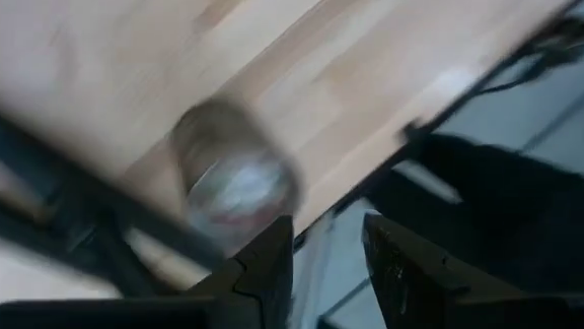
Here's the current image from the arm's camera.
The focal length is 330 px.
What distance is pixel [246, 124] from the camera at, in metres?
0.223
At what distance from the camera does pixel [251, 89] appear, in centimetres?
27.1
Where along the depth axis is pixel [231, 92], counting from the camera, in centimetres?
26.5
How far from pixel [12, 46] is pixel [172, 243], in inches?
7.2
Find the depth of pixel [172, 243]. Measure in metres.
0.295
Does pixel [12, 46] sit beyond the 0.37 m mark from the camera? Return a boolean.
false
